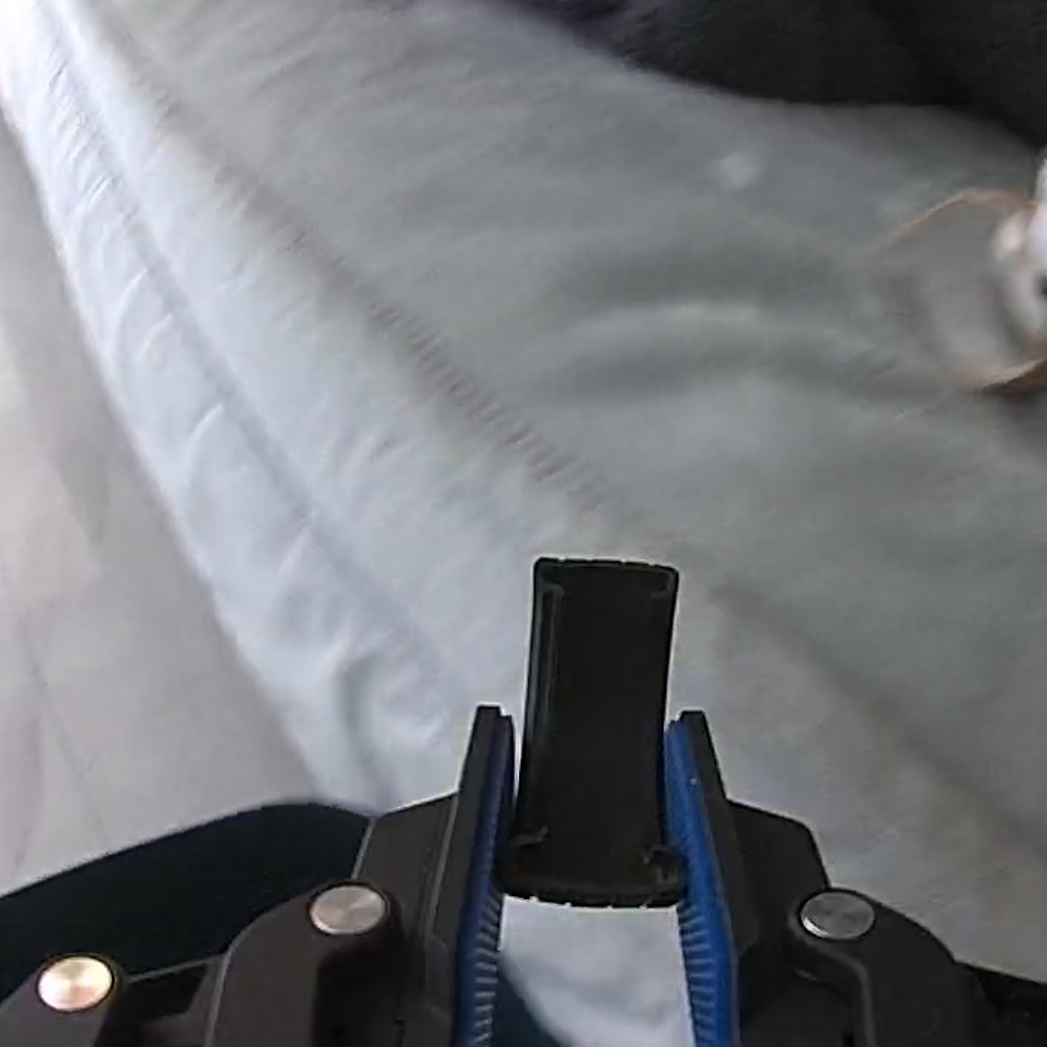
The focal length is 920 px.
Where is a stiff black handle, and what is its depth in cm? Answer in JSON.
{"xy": [597, 725], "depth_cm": 11.3}
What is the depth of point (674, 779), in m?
0.10
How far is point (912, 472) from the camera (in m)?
0.18
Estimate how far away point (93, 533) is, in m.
0.66
